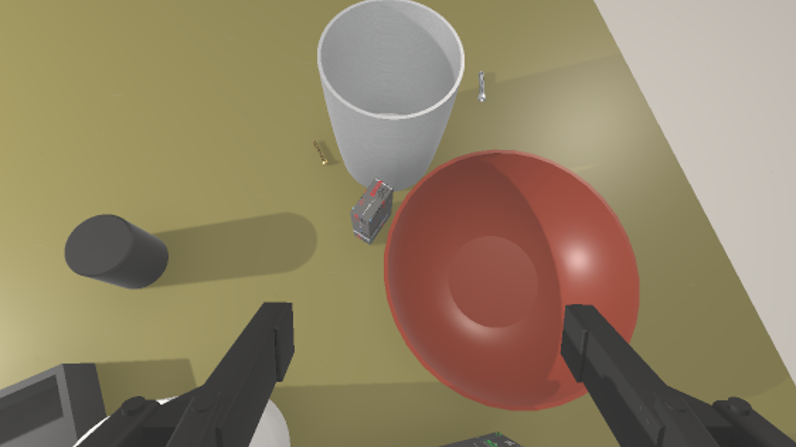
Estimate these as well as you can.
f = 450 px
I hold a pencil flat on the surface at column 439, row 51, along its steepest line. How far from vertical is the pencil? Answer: 1°.
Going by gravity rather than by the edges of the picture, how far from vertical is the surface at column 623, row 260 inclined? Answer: 18°.
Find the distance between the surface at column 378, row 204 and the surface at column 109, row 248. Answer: 0.18 metres.
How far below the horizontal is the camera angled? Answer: 73°.
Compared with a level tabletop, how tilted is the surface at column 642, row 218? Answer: 0°.
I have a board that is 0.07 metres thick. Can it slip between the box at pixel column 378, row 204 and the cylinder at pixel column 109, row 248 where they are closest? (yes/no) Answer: Yes.
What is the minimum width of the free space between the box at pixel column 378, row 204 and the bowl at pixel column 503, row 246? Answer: 0.01 metres.
